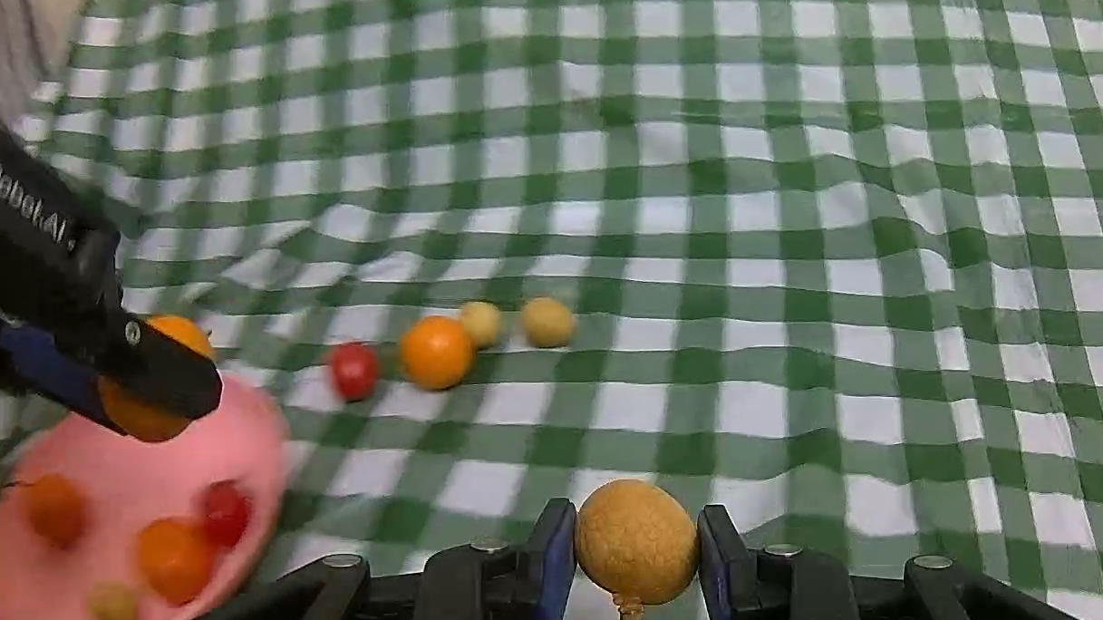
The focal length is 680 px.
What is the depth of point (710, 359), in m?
0.343
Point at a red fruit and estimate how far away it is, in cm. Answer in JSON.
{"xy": [225, 511], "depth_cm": 24.8}
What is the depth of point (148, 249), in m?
0.439
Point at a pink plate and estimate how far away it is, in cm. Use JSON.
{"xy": [159, 482], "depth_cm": 28.3}
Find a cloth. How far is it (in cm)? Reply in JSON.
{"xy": [924, 118], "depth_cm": 42.8}
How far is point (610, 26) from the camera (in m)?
0.472
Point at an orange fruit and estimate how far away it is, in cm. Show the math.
Location: (436, 352)
Edges: (409, 376), (465, 329)
Apparent size = sqrt((465 - 409)**2 + (376 - 329)**2) = 73 px
Real size ~ 3.8 cm
Depth = focal length * real size / apparent size = 680 * 3.8 / 73 = 35.4 cm
